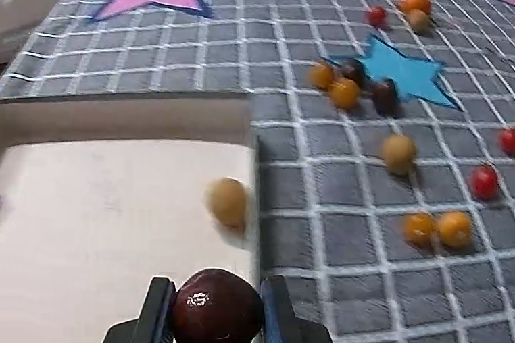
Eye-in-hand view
Viewing this photo on a small screen that starts at the top and scrolls down, which of the tan fruit at pixel (x=228, y=202) or the dark red fruit at pixel (x=216, y=319) comes into view last?
Answer:
The dark red fruit.
Suppose the lens is sharp at the distance of the dark red fruit at pixel (x=216, y=319). Is the tan fruit at pixel (x=228, y=202) blurry from being in front of the focus or behind the focus?
Answer:
Behind the focus.
